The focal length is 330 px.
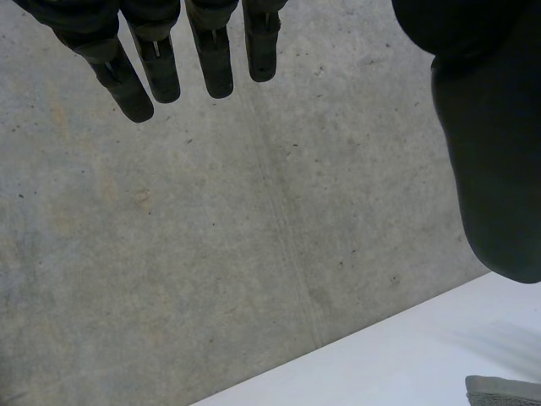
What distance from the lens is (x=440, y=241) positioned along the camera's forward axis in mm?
779

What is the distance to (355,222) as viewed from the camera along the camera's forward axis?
730 millimetres

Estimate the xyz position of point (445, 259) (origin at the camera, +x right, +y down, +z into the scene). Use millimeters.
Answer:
(411, 126, 780)

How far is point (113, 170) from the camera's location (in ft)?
2.022

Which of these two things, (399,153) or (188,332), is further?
(399,153)

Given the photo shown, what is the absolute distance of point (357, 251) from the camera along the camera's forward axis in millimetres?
728

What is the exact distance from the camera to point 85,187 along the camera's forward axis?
1.982ft

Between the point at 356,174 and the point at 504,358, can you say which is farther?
the point at 356,174

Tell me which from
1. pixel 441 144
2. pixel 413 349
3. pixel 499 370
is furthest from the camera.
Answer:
pixel 441 144

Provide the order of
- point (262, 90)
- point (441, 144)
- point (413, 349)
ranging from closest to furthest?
point (413, 349)
point (262, 90)
point (441, 144)

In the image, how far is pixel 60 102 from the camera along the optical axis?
59.9 centimetres

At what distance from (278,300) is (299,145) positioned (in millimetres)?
328

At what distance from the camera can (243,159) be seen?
0.675 meters

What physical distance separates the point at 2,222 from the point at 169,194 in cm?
28.4

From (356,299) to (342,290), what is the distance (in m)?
0.039

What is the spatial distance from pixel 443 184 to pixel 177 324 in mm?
670

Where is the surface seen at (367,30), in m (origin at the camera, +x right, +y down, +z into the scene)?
(0.219, -0.402, 0.753)

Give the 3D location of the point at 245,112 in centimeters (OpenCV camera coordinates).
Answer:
(-5.3, -19.2, 68.0)

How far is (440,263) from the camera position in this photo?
30.59 inches

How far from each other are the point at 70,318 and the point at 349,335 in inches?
21.54

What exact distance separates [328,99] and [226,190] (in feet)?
0.989

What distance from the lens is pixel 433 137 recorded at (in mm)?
784
